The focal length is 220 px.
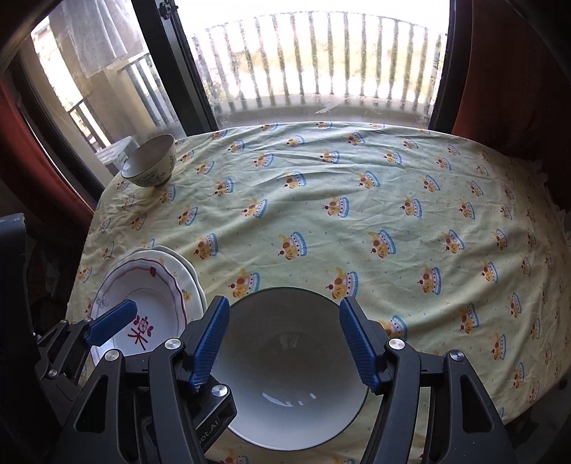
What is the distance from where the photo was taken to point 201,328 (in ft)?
0.289

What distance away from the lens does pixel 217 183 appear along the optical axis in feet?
1.171

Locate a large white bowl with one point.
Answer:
(293,403)

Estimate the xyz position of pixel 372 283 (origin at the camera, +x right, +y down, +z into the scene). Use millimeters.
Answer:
(105, 45, 241)

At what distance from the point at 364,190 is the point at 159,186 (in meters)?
0.381

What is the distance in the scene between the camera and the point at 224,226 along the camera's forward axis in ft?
0.999

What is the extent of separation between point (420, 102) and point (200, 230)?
27.28 inches

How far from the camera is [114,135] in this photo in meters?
1.682

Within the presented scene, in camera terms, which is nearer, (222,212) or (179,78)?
(222,212)

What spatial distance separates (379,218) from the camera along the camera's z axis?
28.2cm

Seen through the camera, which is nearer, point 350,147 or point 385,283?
point 385,283

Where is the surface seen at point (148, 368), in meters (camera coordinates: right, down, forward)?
(-0.050, 0.046, 0.060)

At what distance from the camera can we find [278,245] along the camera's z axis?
28.2cm

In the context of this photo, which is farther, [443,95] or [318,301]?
[443,95]

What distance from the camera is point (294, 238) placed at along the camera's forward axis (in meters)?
0.284

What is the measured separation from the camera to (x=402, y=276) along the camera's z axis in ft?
0.785

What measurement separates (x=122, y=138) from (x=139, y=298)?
252.0 cm

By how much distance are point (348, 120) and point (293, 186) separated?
0.424m
